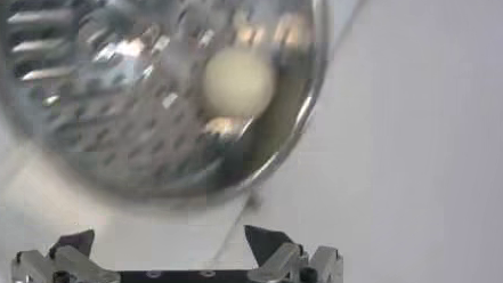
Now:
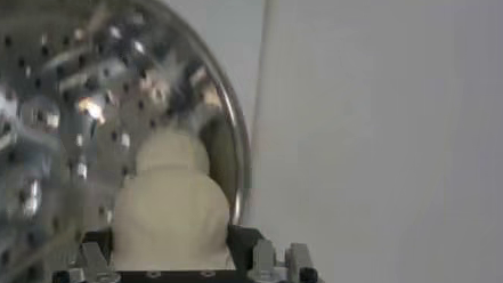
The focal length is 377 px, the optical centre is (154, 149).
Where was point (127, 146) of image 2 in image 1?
[205, 45]
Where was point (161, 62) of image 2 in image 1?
out of view
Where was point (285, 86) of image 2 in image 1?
[350, 77]
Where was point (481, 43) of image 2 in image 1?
out of view
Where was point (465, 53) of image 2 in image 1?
out of view
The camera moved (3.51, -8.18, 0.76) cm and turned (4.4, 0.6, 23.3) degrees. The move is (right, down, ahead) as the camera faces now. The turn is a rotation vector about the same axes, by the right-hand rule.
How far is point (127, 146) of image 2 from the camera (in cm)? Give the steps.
In image 1: (205, 45)
Lens distortion: small
With the camera's turn undone = (205, 45) rotated by (-4.4, -0.6, -23.3) degrees = (162, 64)
Shift in y = 64 - 146 = -82 px
Pixels from centre = 64 - 149 = -85 px
Depth = (focal length * move down - pixels from centre * move ahead) / shift = (377 * (-8.18) - (-85) * 0.76) / (-82) = (-3083.86 - (-64.6)) / (-82) = -3019.26 / (-82) = 36.8 cm
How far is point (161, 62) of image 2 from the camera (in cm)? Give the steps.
In image 1: out of view, so can't triangulate
Estimated depth ~ 37.1 cm
